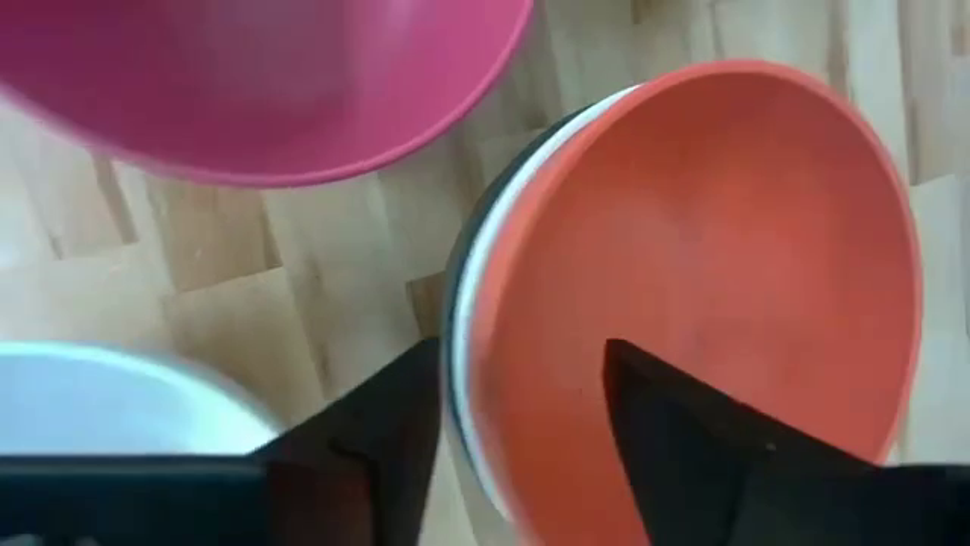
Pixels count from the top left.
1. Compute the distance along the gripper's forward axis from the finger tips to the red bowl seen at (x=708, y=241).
about 12.6 cm
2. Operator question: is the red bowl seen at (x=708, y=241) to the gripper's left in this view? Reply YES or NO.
NO
